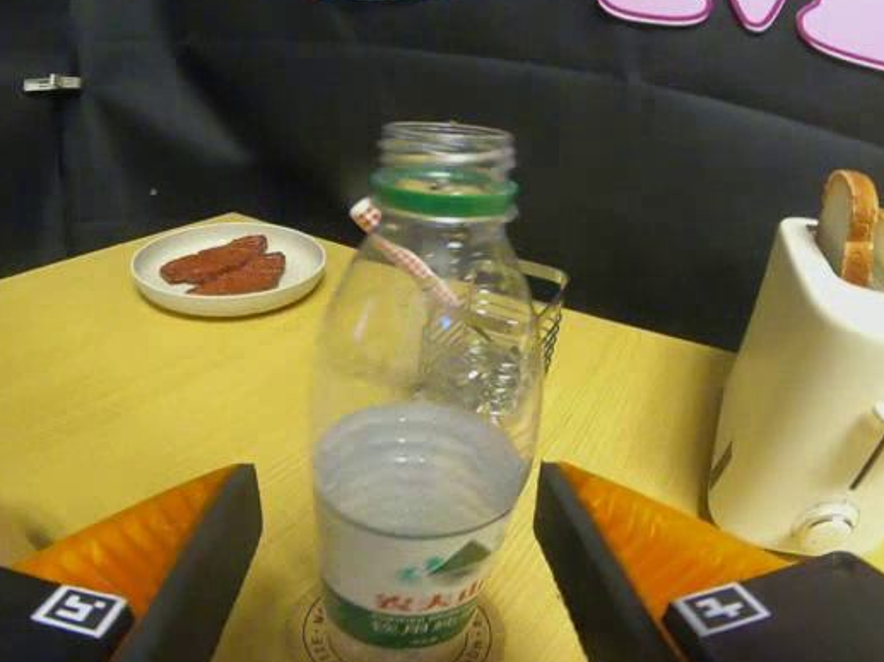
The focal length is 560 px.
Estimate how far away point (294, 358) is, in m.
0.42
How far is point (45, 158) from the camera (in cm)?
84.6
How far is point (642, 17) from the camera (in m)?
0.45
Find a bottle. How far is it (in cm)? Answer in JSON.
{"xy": [430, 344], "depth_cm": 11.2}
